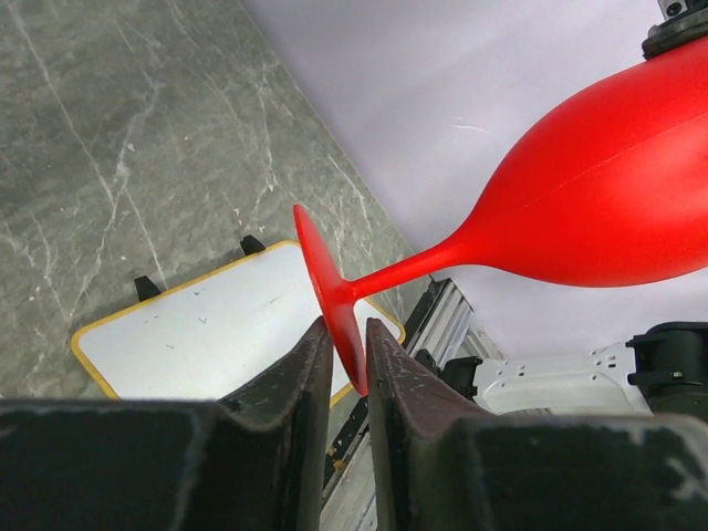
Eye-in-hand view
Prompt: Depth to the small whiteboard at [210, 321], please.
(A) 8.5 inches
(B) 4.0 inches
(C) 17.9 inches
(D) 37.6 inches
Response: C

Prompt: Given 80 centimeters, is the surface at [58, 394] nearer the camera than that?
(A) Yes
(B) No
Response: A

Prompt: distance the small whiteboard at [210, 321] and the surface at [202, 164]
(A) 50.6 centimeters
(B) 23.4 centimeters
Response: B

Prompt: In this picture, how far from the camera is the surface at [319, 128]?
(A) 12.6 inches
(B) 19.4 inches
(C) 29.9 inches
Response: C

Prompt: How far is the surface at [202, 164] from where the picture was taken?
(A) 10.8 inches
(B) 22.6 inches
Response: B

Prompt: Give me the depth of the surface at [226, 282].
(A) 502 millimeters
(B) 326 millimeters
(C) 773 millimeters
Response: A

